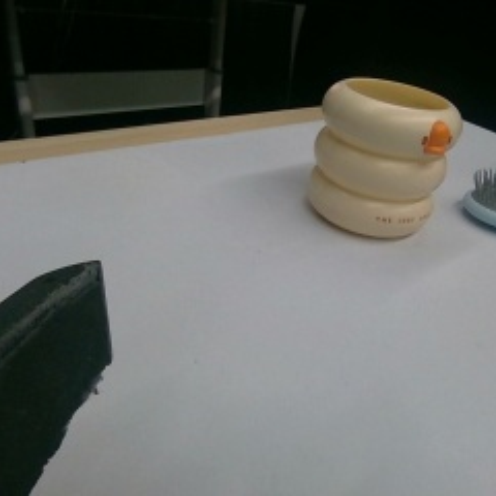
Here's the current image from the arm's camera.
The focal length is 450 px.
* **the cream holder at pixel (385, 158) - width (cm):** 10
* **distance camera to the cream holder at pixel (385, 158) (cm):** 31
